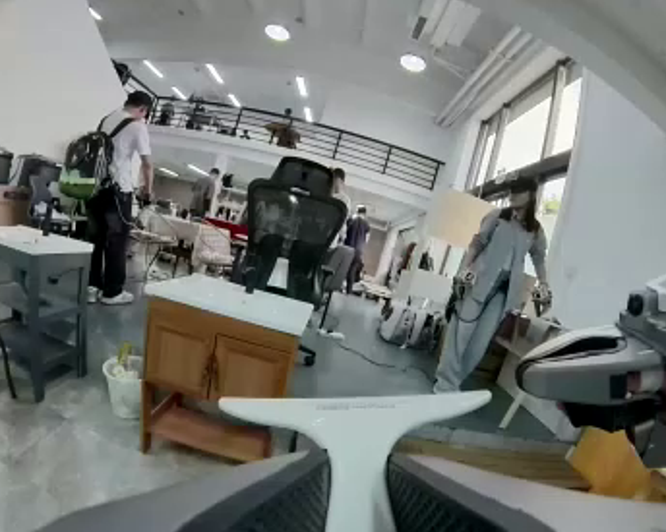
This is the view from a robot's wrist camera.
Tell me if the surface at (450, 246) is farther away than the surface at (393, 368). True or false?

true

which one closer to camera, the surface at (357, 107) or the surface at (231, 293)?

The surface at (231, 293) is in front.

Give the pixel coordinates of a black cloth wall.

I don't see any black cloth wall in this image.

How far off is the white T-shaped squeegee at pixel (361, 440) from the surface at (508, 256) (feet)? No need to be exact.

My estimate is 7 feet.

